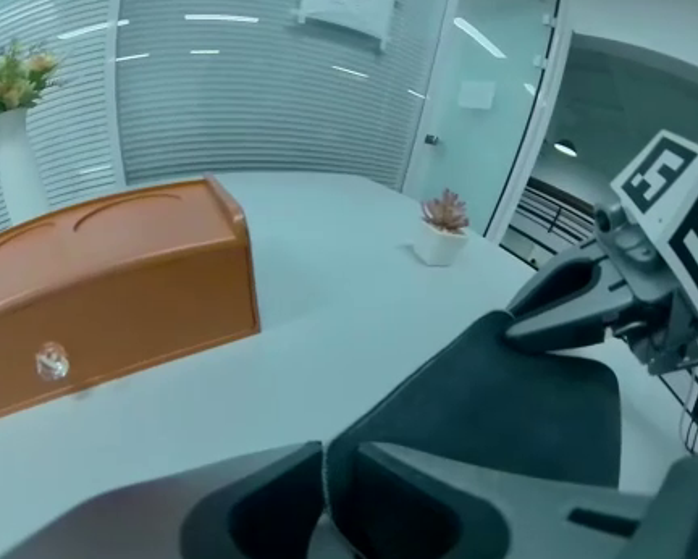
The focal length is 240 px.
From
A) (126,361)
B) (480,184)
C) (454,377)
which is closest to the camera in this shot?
(126,361)

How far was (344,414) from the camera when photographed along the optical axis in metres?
0.118

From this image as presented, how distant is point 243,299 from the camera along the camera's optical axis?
5.46 inches

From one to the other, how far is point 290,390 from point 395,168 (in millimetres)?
1132

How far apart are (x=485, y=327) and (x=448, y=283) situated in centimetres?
9.1

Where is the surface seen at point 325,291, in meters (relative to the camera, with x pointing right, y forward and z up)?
(-0.021, 0.214, -0.010)

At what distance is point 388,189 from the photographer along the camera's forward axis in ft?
2.235

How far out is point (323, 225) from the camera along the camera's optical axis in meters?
0.353

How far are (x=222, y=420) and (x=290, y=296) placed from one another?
114 millimetres

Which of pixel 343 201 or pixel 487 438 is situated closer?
pixel 487 438

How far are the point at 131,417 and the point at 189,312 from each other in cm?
6.7

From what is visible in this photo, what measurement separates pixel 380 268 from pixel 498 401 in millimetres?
173

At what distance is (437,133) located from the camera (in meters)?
1.913

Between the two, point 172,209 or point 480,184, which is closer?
point 172,209

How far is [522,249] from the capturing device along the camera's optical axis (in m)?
1.764

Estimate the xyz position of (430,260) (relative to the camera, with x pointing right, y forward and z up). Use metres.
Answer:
(0.098, 0.290, 0.024)

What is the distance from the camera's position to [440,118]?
185.2 centimetres

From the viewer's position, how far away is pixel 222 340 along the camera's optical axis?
0.467ft

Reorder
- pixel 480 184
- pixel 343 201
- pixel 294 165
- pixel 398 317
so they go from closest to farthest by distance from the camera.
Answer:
pixel 398 317 < pixel 343 201 < pixel 294 165 < pixel 480 184

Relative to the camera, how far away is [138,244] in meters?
0.104

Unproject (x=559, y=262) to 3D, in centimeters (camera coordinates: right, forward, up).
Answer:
(17.7, 17.2, 2.1)

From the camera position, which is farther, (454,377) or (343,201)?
(343,201)

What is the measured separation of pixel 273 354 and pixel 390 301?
4.52 inches
